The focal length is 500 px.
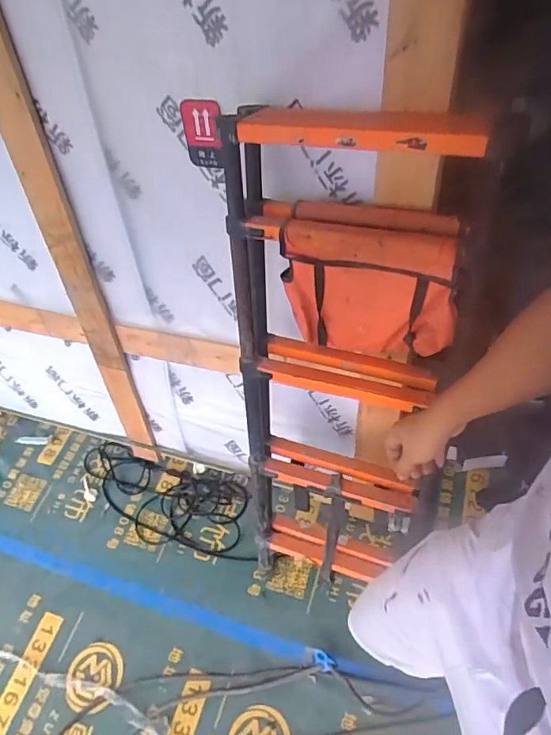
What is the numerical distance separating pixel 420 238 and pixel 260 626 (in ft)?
3.657

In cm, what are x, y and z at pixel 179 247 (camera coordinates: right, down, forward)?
(-21.0, -26.2, 109.1)

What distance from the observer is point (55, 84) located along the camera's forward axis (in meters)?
0.911

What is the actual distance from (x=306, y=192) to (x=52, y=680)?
1.405 m

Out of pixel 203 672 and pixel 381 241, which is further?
pixel 203 672

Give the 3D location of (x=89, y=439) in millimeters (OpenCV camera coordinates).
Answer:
(-648, 253, 1746)

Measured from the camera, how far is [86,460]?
1.722 metres

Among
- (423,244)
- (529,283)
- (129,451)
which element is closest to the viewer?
(423,244)

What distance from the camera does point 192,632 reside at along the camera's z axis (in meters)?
1.375

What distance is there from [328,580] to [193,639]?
40.3 cm

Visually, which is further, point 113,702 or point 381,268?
point 113,702

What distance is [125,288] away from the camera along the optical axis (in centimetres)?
121.0

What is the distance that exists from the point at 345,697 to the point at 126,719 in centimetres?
56.2

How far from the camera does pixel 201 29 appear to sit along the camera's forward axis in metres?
0.774

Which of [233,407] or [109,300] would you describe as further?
[233,407]

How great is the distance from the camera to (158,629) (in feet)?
4.587

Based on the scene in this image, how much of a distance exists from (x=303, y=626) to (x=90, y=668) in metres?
0.588

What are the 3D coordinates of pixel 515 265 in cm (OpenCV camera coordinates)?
(91.3, -38.6, 190.1)

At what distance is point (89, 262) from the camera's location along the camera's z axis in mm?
1174

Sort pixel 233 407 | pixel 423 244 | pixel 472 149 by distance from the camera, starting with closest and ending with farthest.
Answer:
pixel 472 149 → pixel 423 244 → pixel 233 407

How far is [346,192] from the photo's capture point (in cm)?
87.1

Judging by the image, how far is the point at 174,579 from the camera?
1.456m

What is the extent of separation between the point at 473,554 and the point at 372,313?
1.459ft
